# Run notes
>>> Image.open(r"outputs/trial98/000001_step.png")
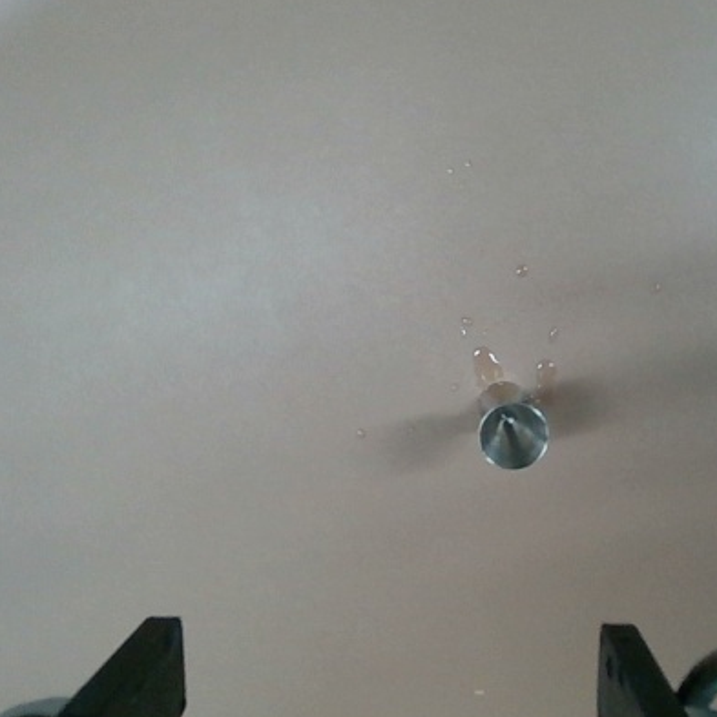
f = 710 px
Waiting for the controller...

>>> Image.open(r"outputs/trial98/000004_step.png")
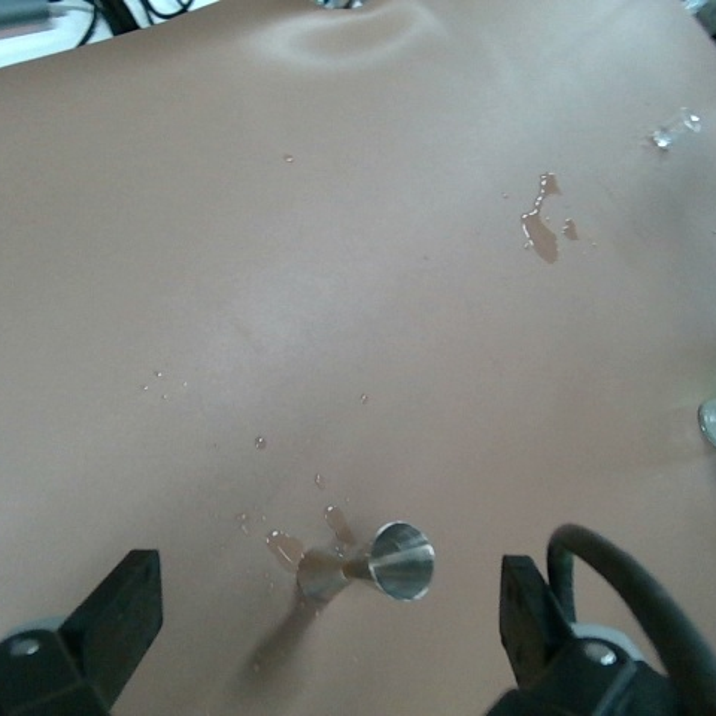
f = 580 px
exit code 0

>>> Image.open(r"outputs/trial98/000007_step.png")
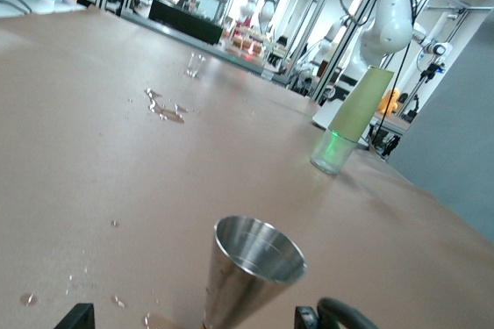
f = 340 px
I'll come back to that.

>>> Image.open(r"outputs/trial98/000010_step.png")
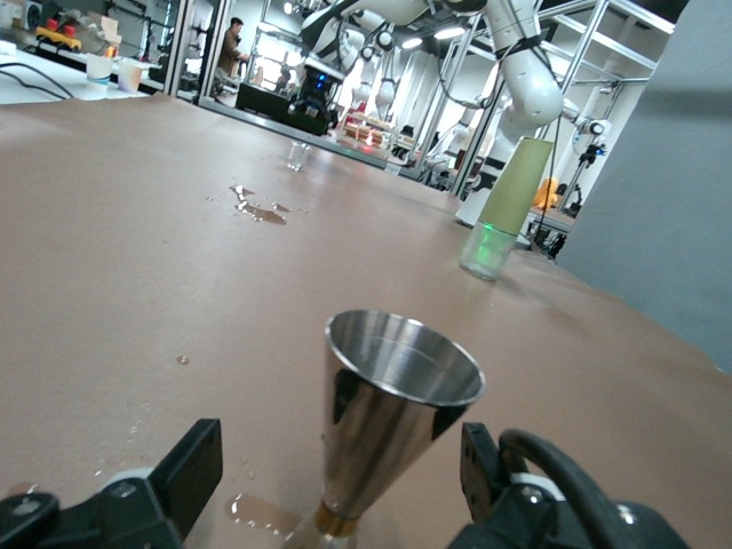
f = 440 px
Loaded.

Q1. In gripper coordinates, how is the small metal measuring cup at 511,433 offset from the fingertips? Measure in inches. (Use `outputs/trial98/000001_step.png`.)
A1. 2.5 in right, 0.1 in up, 13.1 in forward

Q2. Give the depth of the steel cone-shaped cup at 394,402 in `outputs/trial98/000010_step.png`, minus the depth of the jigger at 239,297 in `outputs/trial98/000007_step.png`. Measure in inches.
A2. -1.9 in

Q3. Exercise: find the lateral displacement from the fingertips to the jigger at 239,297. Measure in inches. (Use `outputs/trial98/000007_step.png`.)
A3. 0.8 in right

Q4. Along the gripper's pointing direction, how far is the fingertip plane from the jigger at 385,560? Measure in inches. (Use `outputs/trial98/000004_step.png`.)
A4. 7.9 in

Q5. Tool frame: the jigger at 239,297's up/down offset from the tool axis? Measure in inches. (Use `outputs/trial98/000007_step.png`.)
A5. 0.6 in up

